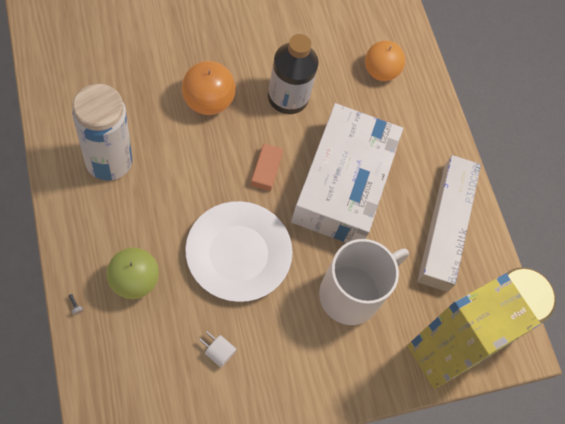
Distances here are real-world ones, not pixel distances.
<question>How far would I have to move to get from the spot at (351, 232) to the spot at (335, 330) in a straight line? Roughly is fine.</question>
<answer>about 13 cm</answer>
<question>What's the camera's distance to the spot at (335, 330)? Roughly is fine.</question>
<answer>about 102 cm</answer>
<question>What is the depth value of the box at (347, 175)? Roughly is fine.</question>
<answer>about 104 cm</answer>
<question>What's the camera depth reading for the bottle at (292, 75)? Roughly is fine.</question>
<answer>about 105 cm</answer>
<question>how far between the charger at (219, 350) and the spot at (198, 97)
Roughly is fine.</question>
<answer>about 35 cm</answer>
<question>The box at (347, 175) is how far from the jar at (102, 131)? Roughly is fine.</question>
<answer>about 33 cm</answer>
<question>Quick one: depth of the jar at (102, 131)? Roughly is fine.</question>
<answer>about 94 cm</answer>
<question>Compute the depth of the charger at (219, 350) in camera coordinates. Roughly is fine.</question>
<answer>about 97 cm</answer>
